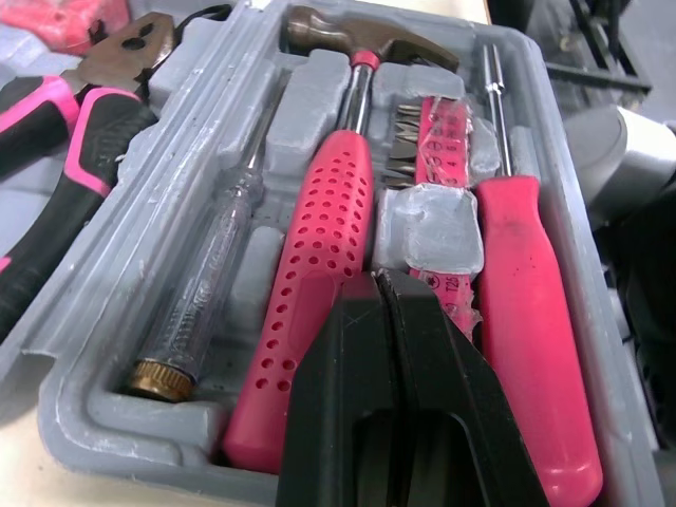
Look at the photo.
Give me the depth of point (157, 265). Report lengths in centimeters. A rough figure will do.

Approx. 10 centimeters

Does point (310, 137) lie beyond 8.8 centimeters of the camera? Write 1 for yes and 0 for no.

1

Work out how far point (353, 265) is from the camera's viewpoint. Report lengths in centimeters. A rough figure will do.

Approx. 11 centimeters

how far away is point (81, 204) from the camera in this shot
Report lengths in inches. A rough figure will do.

Approx. 4 inches

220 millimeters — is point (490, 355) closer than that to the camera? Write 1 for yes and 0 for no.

1

